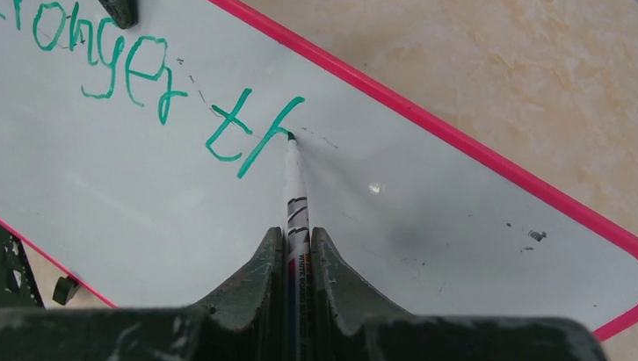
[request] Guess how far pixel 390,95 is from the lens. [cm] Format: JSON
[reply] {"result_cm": 15.8}
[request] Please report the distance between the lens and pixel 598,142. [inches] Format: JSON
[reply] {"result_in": 15.7}
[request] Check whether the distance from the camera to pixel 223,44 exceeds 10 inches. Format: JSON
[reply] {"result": false}
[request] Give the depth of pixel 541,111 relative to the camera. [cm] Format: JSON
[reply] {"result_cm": 40.4}
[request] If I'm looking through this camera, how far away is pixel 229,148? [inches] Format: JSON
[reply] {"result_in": 7.9}
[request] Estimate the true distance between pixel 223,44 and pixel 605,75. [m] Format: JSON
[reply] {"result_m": 0.428}
